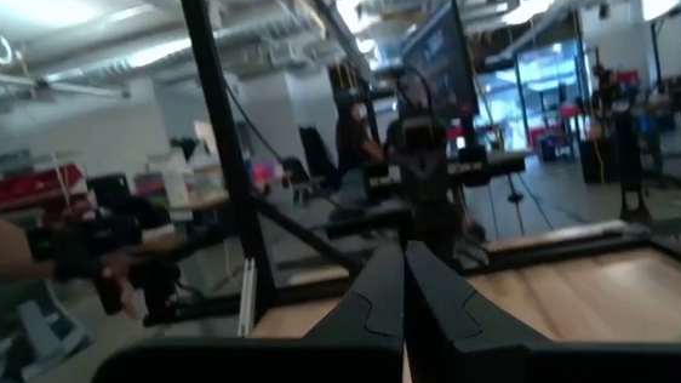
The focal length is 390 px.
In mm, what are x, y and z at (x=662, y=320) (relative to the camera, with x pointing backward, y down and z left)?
(-466, 162, -402)

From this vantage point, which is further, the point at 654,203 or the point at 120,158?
the point at 120,158

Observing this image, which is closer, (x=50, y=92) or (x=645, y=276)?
(x=645, y=276)

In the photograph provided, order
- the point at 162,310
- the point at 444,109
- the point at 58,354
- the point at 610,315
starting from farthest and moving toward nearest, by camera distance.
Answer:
the point at 58,354 → the point at 444,109 → the point at 162,310 → the point at 610,315

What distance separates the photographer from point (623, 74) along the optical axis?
4.727 metres

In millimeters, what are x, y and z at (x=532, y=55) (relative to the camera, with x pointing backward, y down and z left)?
(-4949, -1774, -2499)

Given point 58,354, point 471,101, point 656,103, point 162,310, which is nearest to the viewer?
point 162,310

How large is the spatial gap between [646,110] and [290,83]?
4264 millimetres

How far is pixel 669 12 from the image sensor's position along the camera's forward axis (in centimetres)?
438.3

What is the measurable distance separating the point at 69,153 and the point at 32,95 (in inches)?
33.08

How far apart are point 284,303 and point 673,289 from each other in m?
0.661

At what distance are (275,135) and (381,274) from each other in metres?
5.470

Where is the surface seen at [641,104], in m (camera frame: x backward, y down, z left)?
(-4.063, -0.944, -3.278)

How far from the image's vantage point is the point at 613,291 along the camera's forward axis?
0.560 m

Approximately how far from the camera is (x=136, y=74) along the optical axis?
500.3 centimetres

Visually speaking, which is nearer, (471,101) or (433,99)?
(471,101)

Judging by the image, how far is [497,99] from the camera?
5.001 metres

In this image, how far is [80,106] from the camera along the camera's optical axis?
5020mm

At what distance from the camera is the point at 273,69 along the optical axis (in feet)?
17.686

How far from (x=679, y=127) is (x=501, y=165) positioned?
4167 millimetres

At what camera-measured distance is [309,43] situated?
532.4 cm

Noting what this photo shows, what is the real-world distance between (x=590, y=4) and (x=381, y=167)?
18.504 feet

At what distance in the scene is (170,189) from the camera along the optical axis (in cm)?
257.8
